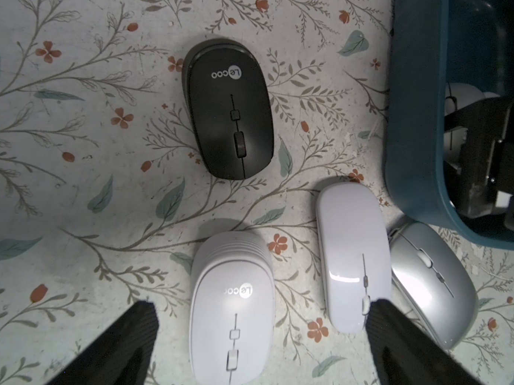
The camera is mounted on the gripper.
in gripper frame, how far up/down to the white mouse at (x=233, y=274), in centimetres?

down: 3.8

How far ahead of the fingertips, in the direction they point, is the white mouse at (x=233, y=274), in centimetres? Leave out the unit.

5.1

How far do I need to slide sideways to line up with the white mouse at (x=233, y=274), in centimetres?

left: 1.5

